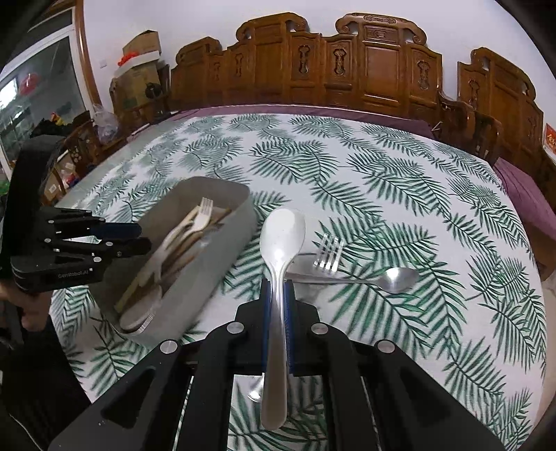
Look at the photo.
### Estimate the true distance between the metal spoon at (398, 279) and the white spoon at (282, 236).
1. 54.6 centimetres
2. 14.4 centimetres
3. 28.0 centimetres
2

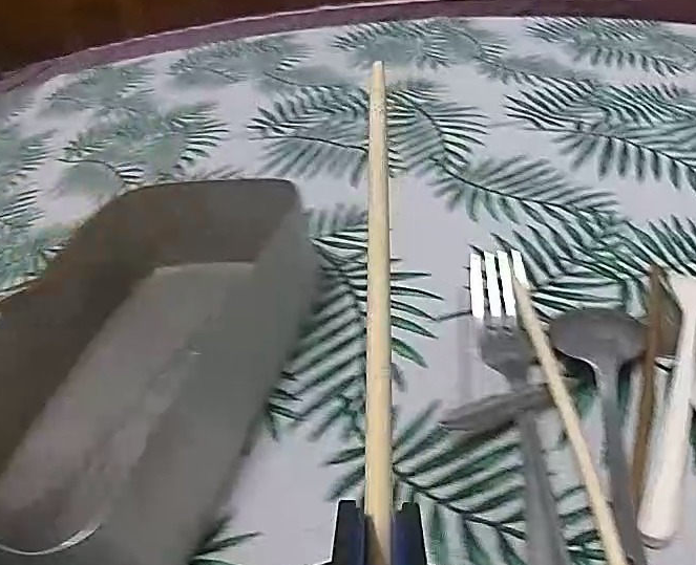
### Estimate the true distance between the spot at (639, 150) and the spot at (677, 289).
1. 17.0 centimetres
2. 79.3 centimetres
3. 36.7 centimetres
1

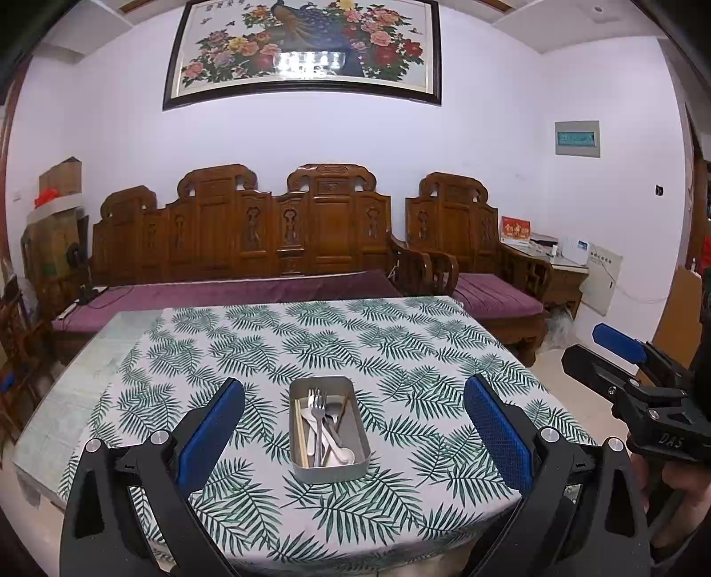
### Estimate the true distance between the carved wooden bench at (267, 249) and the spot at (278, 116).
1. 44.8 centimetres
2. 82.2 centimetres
2

